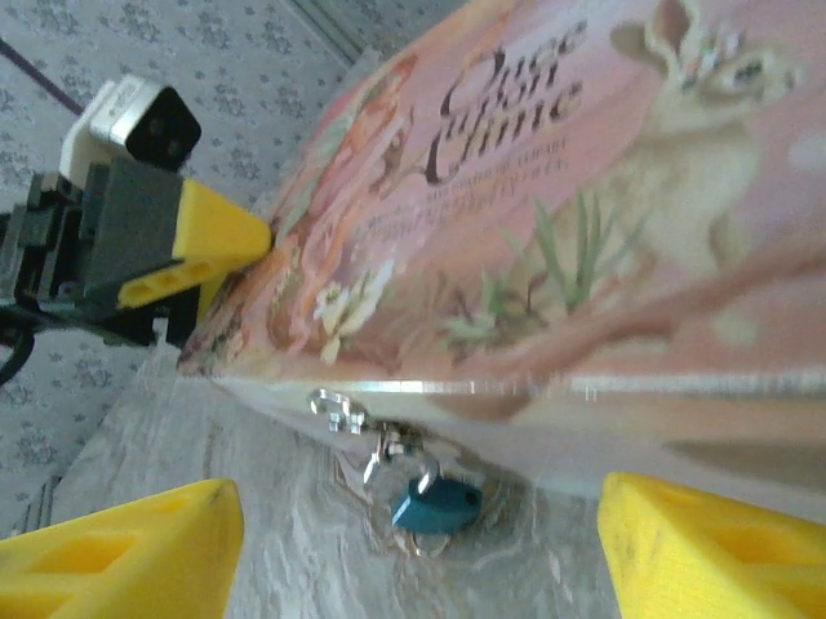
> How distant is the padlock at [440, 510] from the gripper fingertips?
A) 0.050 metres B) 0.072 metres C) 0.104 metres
B
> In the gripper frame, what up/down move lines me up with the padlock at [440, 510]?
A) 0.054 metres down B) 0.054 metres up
A
